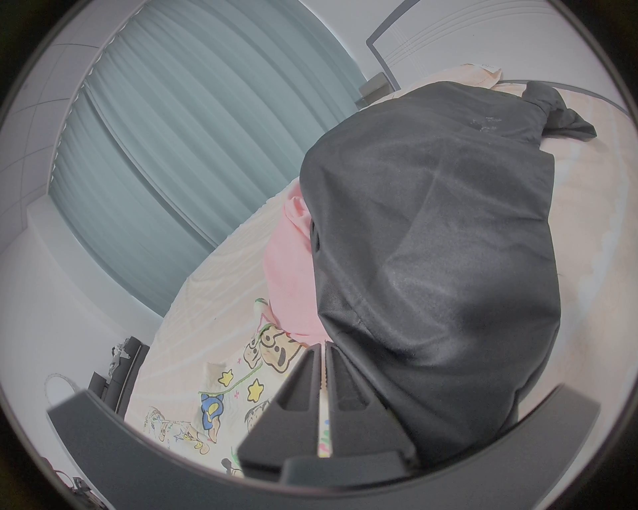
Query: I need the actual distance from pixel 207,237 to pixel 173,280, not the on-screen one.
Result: 70.4 cm.
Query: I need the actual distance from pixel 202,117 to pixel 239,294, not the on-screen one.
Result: 131.1 cm.
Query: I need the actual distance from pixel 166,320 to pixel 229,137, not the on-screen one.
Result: 119.5 cm.
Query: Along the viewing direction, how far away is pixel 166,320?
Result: 70.0 cm.
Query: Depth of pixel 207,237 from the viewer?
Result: 129.3 cm.
